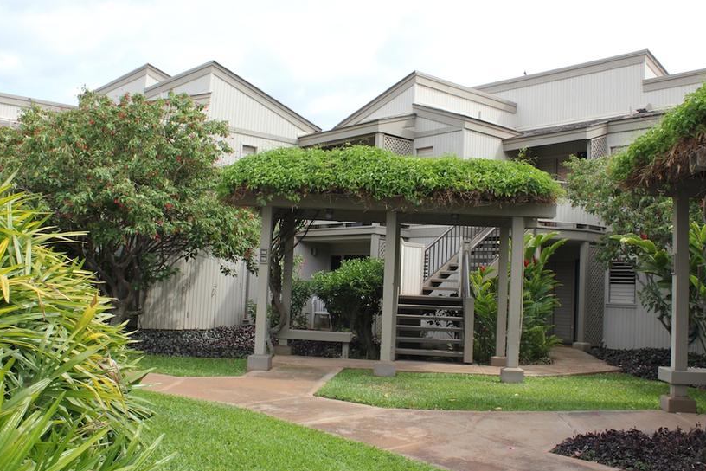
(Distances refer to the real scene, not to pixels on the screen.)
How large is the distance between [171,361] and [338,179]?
4798mm

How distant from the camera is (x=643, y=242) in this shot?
11685 millimetres

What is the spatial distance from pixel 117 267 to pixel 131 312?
44.5 inches

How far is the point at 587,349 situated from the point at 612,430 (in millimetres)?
9657

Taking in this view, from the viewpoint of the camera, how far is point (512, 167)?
9.98 metres

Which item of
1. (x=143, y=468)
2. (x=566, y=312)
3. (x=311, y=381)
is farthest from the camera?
(x=566, y=312)

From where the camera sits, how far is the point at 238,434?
5856mm

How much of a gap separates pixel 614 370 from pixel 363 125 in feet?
32.0

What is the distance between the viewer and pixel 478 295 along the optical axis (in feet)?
43.6

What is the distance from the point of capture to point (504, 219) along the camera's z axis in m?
11.6

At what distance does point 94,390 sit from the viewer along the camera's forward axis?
290 centimetres

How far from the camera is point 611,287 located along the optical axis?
1584cm

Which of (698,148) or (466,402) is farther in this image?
(466,402)

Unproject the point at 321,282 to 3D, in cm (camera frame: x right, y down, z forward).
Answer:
(-70, 104, 1430)

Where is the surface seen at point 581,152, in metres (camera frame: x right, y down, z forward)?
(6.36, -2.30, 17.79)

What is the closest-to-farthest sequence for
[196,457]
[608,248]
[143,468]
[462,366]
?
[143,468], [196,457], [462,366], [608,248]

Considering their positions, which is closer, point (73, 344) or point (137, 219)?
point (73, 344)

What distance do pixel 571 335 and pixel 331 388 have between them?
1055 cm

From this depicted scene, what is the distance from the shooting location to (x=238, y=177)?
10.3 meters

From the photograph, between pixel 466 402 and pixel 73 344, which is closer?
pixel 73 344

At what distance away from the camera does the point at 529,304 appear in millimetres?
13366

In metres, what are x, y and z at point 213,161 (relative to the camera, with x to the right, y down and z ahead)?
(-2.98, -1.58, 13.80)

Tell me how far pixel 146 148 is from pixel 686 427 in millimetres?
10329
